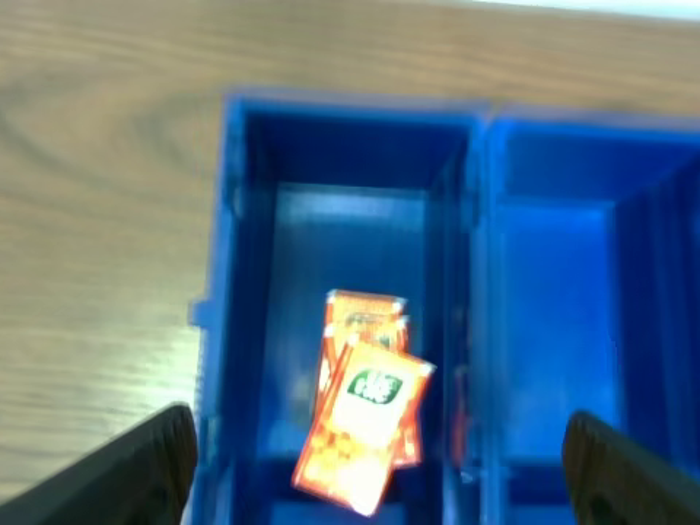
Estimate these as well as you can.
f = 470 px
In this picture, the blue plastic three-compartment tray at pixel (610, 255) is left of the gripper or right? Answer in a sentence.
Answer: With the gripper as reference, the blue plastic three-compartment tray at pixel (610, 255) sits to the right.
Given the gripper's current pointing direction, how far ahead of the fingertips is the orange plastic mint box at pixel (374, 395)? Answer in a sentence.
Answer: Along the gripper's pointing direction, the orange plastic mint box at pixel (374, 395) lies ahead of the fingertips by 7.1 cm.
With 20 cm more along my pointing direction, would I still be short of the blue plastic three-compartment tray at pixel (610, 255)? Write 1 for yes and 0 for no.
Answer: 0
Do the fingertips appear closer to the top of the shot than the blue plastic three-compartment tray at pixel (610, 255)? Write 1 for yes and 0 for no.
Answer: 0.
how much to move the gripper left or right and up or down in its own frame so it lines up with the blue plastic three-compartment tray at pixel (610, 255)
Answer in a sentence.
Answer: To line the gripper up with the blue plastic three-compartment tray at pixel (610, 255) in its own frame, it should move 11.7 cm to the right and 3.3 cm down.
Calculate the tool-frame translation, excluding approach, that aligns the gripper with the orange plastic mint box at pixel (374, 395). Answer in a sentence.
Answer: To center the orange plastic mint box at pixel (374, 395) on the tool axis, the gripper moves 0.3 cm to the left and 5.4 cm down.
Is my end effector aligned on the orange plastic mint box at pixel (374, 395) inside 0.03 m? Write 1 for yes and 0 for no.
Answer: 0
